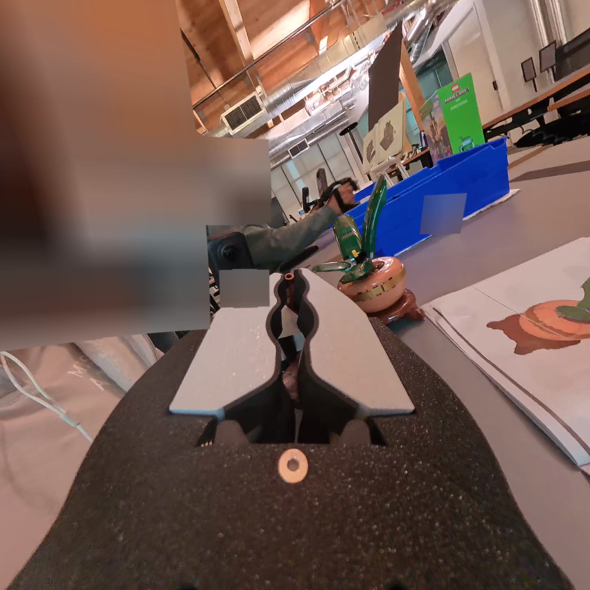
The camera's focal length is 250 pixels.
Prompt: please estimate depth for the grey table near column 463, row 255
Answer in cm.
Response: approx. 36.7 centimeters

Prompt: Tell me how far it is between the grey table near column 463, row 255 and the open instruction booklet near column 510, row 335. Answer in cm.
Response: approx. 20.0 centimeters

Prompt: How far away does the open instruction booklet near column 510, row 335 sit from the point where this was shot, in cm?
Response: approx. 20.4 centimeters

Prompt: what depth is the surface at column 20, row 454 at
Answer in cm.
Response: approx. 17.7 centimeters

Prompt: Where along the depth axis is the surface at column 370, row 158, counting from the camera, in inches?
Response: approx. 48.5 inches

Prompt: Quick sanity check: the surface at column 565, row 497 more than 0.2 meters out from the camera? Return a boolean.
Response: false

